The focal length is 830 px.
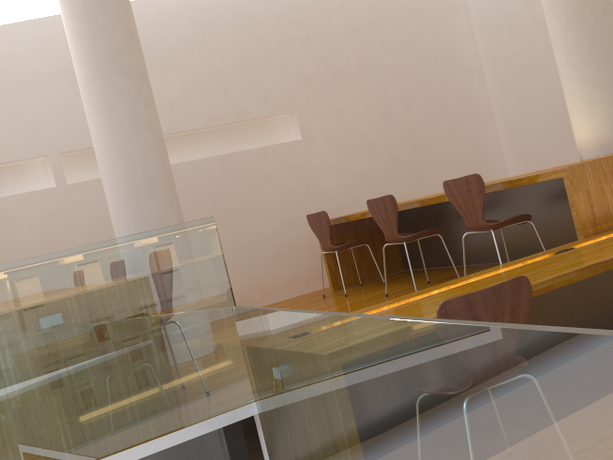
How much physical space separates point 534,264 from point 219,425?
5.00 ft

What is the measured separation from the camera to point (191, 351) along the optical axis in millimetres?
3321

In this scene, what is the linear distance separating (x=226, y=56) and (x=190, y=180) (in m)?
1.17

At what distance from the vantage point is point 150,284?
10.7 feet

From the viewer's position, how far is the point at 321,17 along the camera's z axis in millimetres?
7851

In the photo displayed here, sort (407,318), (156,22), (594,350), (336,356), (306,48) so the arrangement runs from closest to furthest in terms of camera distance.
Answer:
(594,350) → (407,318) → (336,356) → (156,22) → (306,48)

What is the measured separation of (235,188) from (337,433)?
4965 millimetres

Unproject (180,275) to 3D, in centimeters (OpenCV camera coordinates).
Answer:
(-49, 18, 333)

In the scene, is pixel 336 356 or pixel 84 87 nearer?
pixel 336 356

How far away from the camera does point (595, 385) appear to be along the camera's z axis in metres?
1.32

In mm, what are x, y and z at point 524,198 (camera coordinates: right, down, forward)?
(1517, -221, 5695)

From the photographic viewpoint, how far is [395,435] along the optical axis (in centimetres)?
214

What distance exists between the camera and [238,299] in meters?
7.30

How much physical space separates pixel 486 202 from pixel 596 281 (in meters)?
1.98

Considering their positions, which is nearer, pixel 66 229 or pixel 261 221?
pixel 66 229

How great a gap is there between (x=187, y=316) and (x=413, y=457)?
4.86ft

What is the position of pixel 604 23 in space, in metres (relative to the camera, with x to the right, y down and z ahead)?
(1.84, -1.28, 5.00)

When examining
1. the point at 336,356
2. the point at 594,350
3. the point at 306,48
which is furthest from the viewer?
the point at 306,48

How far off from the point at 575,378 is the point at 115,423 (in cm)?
218

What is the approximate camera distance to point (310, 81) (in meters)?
7.75

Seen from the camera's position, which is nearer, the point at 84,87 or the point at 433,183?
the point at 84,87

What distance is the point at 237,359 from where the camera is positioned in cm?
341

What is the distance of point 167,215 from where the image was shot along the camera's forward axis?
516 cm
